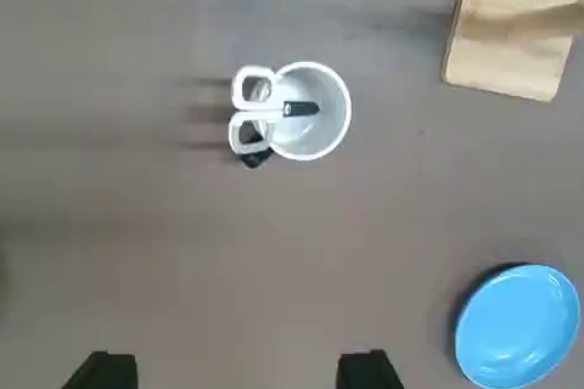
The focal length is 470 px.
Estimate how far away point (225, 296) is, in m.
0.59
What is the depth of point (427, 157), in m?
0.59
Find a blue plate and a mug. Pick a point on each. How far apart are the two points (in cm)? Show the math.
Blue plate: at (518, 323), depth ≈ 68.2 cm
Mug: at (305, 135), depth ≈ 53.5 cm
Offset in the image plane ≈ 40.8 cm
Depth offset = 68.2 - 53.5 = 14.7 cm
Straight-line distance = sqrt(offset in the image plane^2 + depth offset^2) = sqrt(40.8^2 + 14.7^2) = 43.4 cm
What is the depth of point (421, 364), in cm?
67.8
